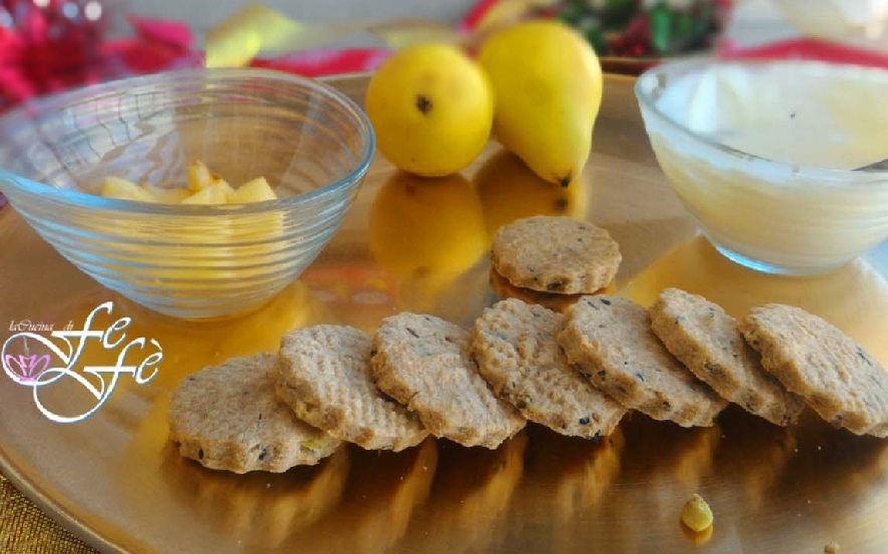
The round savory cracker near [242, 420] is approximately 5 cm in width.
From where the picture was taken, the round savory cracker near [242, 420] is about 38 cm away.
Comparing the real dimensions of the yellow pear near [544, 94] and the chopped apple piece near [126, 190], the bigger is the yellow pear.
Straight-line distance, the yellow pear near [544, 94] to the chopped apple piece near [126, 190]: 17 cm.
